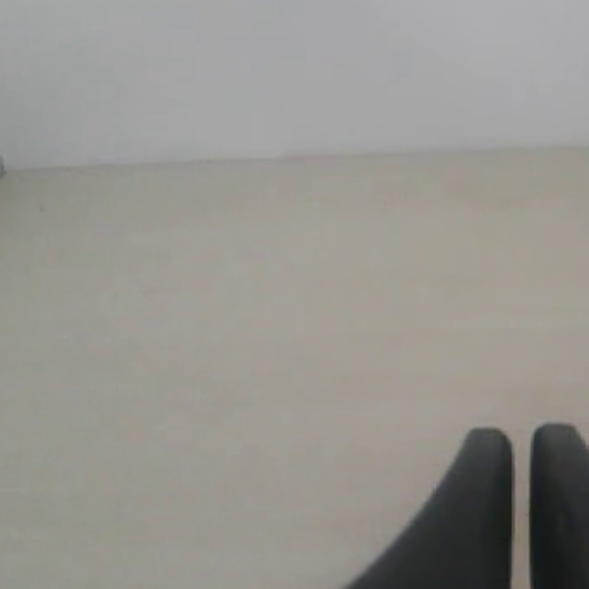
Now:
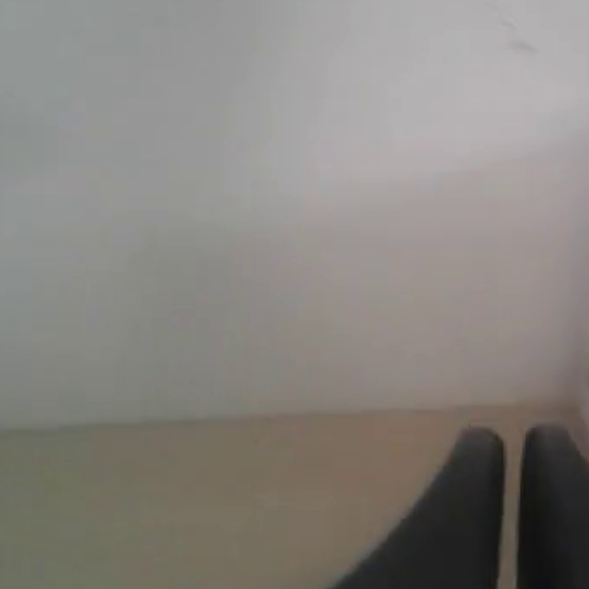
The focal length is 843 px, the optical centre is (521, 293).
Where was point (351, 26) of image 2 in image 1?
out of view
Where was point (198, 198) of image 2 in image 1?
out of view
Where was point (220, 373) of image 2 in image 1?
[335, 79]
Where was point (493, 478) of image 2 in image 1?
on the gripper
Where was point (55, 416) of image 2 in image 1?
[173, 127]
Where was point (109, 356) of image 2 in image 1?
[220, 57]
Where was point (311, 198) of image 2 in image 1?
out of view
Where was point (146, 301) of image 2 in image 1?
out of view
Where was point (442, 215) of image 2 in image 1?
out of view
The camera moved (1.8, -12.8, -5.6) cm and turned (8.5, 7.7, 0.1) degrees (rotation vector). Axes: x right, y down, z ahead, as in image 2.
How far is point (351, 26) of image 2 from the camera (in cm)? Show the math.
In image 1: out of view, so can't triangulate
Estimated depth ≈ 57.9 cm
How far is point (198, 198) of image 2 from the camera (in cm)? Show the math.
In image 1: out of view, so can't triangulate
Estimated depth ≈ 61.1 cm
